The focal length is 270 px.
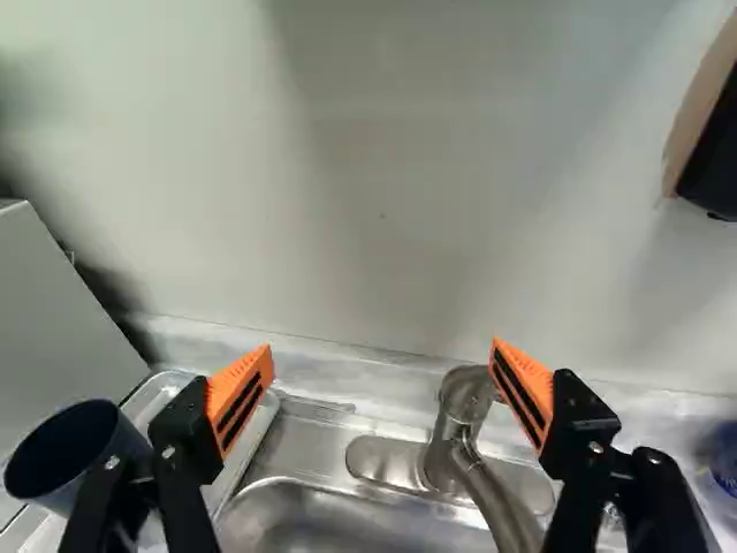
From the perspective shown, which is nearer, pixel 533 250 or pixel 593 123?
pixel 593 123

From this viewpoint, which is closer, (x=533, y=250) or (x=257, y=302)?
(x=533, y=250)

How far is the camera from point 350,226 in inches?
11.91

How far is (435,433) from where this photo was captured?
0.30 m

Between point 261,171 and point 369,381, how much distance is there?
312mm

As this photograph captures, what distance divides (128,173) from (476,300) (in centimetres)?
43.9

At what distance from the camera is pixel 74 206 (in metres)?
0.37

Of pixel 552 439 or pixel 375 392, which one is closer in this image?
pixel 552 439

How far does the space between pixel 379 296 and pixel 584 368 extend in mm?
279

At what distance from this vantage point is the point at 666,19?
0.546 ft

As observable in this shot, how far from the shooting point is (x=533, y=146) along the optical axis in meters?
0.23

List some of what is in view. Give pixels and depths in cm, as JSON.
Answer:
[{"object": "faucet", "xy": [463, 398], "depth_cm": 24.8}]

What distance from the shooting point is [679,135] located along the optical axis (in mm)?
201

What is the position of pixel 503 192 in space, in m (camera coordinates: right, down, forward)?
(0.115, -0.086, 0.251)

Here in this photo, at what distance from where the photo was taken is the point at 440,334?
0.37m

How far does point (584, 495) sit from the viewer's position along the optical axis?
0.287 ft

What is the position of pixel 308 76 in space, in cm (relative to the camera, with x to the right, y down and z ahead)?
(-5.9, -17.7, 23.0)

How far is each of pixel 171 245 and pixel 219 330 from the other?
5.77 inches
